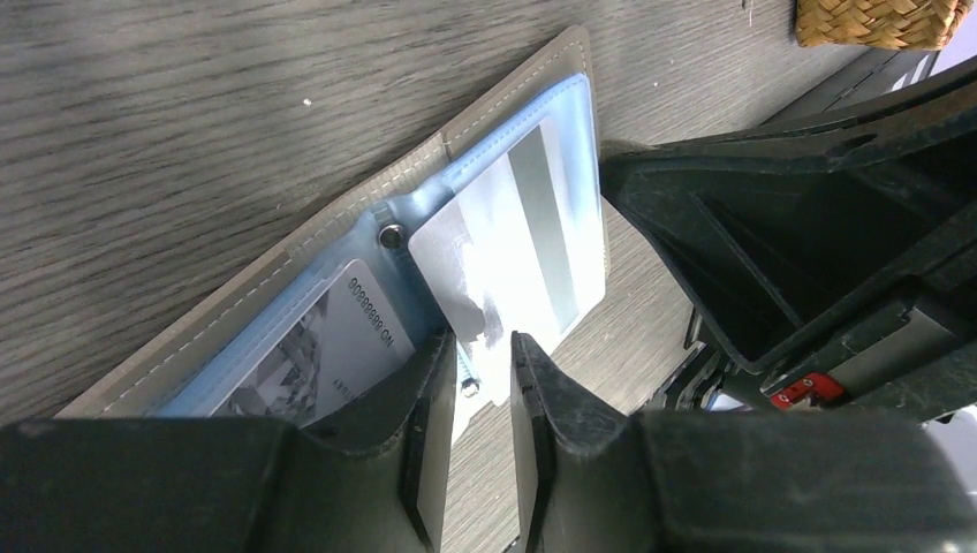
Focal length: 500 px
Is the wicker tray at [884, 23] beyond where the jaws end up after a 30 cm advance along their pointing direction? Answer: No
Estimate the left/right move needed to align the gripper with the wicker tray. (Unit: centimeters) Round it. Answer: Best guess: 19 cm to the right.
